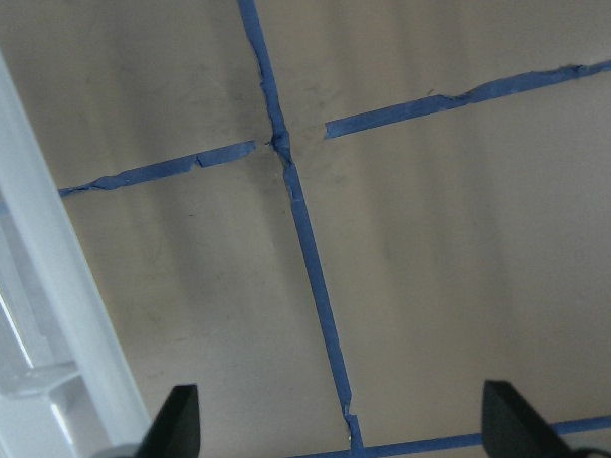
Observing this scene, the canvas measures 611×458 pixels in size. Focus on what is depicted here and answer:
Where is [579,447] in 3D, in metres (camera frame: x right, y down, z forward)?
(0.193, 0.154, 0.326)

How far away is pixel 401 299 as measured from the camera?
0.314 m

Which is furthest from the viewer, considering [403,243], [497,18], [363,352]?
[363,352]

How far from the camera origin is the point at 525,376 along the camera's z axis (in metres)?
0.318

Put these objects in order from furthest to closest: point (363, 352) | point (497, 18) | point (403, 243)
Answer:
point (363, 352) > point (403, 243) > point (497, 18)

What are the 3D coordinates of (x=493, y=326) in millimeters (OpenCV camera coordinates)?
(126, 66, 311)

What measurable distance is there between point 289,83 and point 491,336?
213 mm

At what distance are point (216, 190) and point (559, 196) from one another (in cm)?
21.6

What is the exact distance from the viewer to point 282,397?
13.56 inches

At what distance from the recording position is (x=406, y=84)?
0.276 metres

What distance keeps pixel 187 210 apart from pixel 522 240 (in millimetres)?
219

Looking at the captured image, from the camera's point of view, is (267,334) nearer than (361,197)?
No

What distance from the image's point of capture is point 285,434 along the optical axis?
13.90 inches

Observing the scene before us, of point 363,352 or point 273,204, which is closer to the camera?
point 273,204

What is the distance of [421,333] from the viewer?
0.319 meters

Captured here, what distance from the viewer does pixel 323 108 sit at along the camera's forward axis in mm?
286

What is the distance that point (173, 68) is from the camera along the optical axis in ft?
0.951

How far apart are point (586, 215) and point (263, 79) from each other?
0.216m

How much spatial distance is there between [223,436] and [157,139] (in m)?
0.228

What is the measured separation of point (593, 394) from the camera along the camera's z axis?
0.316 m

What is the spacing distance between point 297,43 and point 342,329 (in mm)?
190

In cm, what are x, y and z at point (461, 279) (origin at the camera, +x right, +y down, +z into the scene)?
(10.2, 3.3, 30.5)

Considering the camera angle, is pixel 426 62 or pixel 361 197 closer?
pixel 426 62
